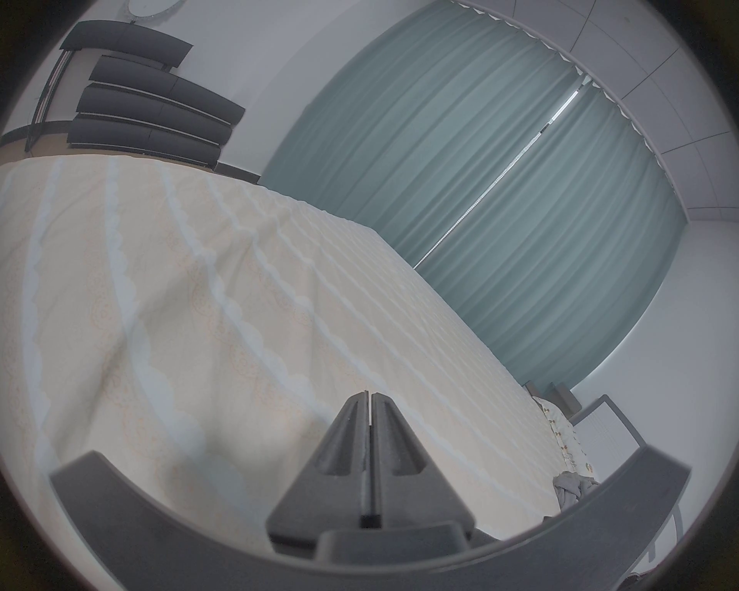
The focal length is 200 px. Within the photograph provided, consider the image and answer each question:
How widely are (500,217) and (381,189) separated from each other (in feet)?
2.730

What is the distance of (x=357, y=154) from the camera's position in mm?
1304

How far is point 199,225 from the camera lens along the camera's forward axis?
0.169 meters

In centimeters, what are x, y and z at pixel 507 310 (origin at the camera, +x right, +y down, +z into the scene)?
(97.6, 10.9, 122.6)

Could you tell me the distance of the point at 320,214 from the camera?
1.801 ft

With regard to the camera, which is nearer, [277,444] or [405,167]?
[277,444]

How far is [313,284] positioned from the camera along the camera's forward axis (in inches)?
9.86

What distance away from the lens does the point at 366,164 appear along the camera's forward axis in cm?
130.2

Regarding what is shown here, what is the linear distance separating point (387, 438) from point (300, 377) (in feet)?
0.326

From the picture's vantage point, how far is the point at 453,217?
3.950ft

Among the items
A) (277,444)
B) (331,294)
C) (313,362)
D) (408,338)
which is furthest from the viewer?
(408,338)

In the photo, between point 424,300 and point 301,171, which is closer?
point 424,300

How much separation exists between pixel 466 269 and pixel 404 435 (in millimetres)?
1371

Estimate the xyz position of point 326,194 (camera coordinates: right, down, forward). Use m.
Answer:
(-0.334, -0.791, 1.453)

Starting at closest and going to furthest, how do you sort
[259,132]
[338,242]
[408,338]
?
[408,338], [338,242], [259,132]

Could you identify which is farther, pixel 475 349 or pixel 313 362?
pixel 475 349

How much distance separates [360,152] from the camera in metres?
1.294

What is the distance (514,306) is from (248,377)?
155.0 centimetres

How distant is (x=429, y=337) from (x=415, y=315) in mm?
64

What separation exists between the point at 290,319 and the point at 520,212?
1499 millimetres

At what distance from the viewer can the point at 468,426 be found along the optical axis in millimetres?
249

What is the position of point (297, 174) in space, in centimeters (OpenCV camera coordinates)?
(-62.1, -104.5, 151.3)

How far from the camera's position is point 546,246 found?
1.049 meters
